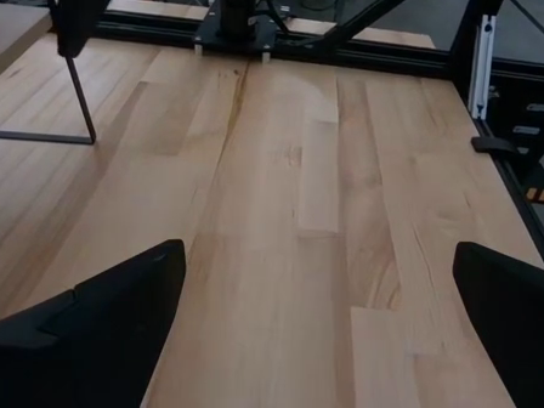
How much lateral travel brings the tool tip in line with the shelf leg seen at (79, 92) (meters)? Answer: 0.224m left
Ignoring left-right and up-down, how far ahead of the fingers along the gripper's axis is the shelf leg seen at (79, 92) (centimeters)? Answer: ~31.2cm
